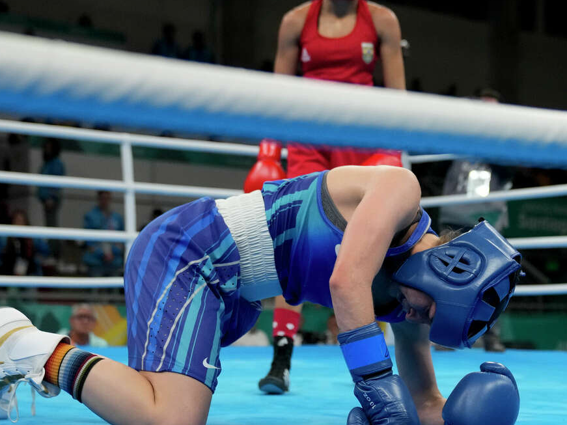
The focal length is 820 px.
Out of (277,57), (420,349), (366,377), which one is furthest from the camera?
(277,57)

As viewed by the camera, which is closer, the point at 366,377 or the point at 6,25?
the point at 366,377

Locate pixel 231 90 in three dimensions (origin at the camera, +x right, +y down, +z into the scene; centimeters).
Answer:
(-5, -11, 73)

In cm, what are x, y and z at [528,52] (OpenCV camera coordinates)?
(357, -234, 1215)

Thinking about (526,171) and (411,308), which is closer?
(411,308)

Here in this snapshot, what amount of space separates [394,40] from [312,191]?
1.16 meters

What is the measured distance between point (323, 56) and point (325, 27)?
0.34 ft

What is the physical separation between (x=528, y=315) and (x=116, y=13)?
552 cm

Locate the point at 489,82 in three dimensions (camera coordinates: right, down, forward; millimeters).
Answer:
(2948, -1858, 11914)

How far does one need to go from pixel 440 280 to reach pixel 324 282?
0.74 feet

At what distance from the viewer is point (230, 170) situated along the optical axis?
8.04 m

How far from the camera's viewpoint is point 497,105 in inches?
35.5

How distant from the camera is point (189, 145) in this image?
10.9ft

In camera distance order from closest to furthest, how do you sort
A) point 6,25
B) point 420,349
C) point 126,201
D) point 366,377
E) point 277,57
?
point 366,377 → point 420,349 → point 277,57 → point 126,201 → point 6,25

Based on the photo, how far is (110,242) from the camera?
243 inches

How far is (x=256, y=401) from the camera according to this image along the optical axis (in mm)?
2039

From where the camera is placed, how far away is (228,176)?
26.3ft

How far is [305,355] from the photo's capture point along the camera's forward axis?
3.43 m

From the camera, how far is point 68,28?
823cm

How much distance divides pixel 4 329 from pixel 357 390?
2.14 feet

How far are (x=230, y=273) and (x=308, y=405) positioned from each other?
54 cm

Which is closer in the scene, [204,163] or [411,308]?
[411,308]

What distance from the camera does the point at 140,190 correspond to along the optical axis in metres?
3.30
